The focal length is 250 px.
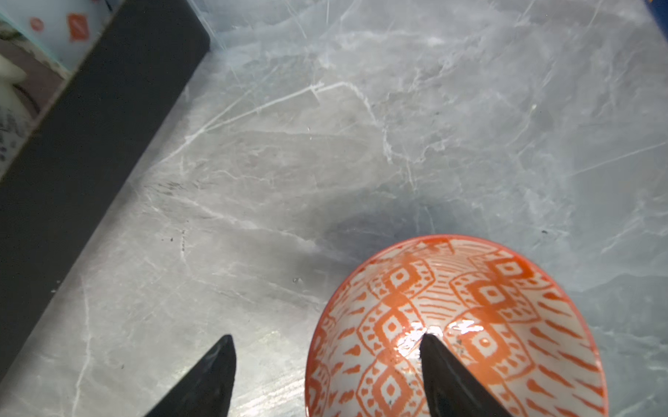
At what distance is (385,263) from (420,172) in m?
0.074

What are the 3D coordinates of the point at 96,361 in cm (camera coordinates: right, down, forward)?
(-15.3, 9.2, 15.5)

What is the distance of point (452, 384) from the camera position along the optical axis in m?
0.073

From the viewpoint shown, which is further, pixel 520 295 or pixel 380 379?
pixel 380 379

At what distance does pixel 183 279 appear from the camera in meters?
0.158

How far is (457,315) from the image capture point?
0.143 meters

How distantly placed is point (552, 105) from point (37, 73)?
1.156 ft

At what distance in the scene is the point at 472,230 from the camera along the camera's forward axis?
0.159 metres

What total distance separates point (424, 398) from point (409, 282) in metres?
0.061

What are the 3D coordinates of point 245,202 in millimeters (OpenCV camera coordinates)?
(-58, -4, 161)

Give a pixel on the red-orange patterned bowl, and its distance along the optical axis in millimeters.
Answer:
(487, 297), 133 millimeters

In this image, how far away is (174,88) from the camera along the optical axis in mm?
140

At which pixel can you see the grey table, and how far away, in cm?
(365, 145), 16.3 cm

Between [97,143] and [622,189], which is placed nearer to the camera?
[97,143]

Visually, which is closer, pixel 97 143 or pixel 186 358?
pixel 97 143

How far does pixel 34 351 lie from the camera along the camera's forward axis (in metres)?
0.156

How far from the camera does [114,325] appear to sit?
157 mm

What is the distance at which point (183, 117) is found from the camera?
166 mm

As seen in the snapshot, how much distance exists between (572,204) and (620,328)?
2.91 inches
